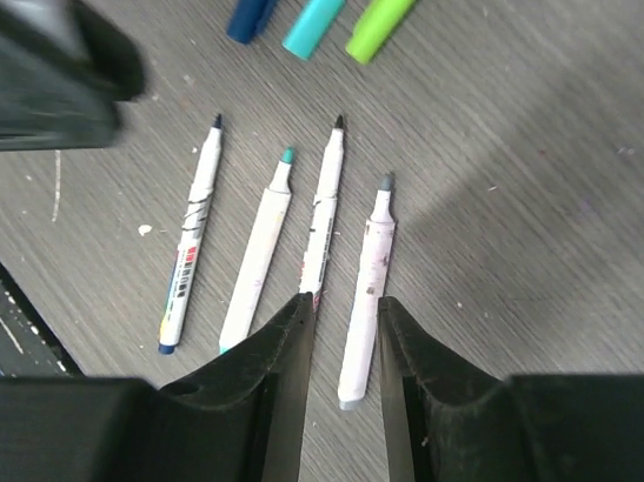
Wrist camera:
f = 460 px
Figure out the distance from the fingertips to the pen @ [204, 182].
4.5 inches.
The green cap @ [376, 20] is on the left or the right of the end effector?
Right.
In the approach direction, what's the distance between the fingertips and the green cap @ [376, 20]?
3.9 inches.
